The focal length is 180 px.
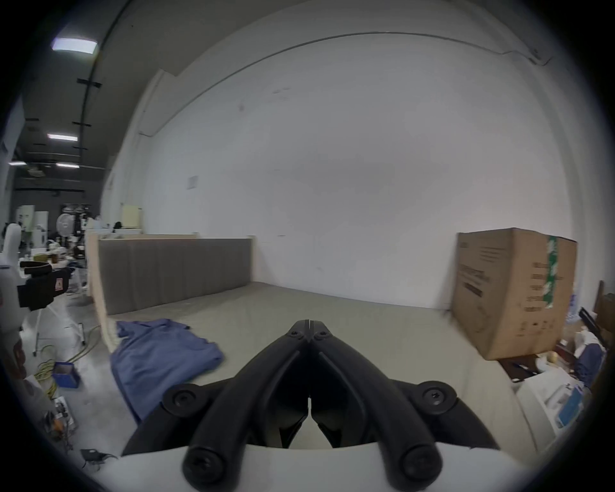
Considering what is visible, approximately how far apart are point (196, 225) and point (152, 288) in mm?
1311

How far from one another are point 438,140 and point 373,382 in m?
1.455

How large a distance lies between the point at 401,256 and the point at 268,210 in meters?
1.053

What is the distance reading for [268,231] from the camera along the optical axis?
1449 millimetres

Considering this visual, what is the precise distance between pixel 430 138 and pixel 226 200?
5.911 ft

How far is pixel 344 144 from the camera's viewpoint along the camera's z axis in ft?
3.858

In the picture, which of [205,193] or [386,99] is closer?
[386,99]

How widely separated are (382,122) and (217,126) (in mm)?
1851

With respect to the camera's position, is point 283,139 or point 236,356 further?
point 283,139

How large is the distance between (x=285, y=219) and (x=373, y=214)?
65.4 centimetres

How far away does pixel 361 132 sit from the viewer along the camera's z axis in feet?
3.670

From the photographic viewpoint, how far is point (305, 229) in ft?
4.331

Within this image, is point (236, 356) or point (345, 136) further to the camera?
point (345, 136)

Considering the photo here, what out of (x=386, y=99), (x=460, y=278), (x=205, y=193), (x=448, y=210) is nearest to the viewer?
(x=460, y=278)

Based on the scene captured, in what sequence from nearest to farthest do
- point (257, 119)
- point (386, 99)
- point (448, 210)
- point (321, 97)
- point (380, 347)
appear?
point (380, 347) → point (448, 210) → point (386, 99) → point (321, 97) → point (257, 119)

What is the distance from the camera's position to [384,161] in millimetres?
1075

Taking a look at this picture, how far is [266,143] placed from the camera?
56.83 inches

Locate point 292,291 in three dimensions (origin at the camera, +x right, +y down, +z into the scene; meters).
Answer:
(-0.103, 0.324, 1.294)

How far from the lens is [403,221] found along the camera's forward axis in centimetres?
104.7

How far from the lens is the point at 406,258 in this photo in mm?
1045

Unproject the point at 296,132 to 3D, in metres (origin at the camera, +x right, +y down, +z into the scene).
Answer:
(-0.087, -0.950, 1.324)

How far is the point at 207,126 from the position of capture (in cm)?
181.1

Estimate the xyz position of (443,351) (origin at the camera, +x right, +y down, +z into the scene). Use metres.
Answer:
(0.522, 0.404, 0.491)
